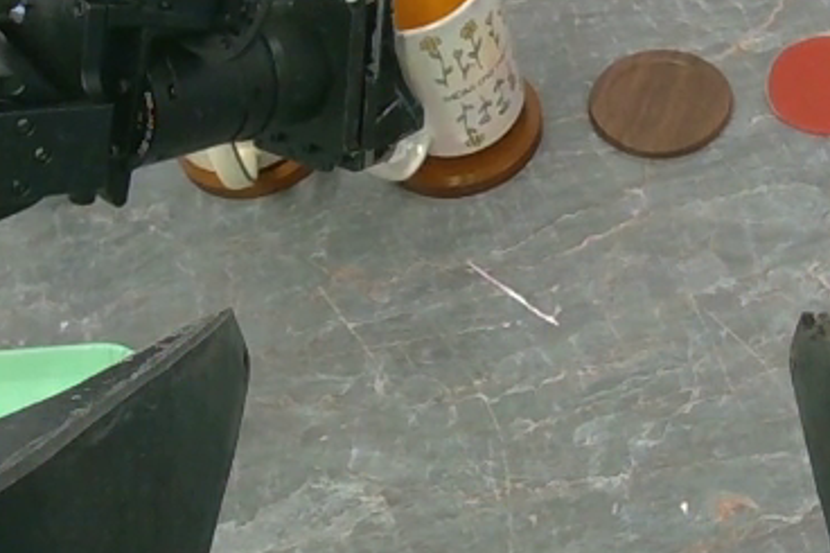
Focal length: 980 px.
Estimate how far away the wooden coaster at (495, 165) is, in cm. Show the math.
True size ~ 8.7 cm
Opposite edges: (430, 195), (543, 116)
Size in the image = sqrt((543 - 430)**2 + (195 - 116)**2) = 138 px
Distance from the camera = focal length * true size / size in the image = 980 * 8.7 / 138 = 61.8 cm
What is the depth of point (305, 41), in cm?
43.3
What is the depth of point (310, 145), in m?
0.470
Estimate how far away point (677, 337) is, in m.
0.521
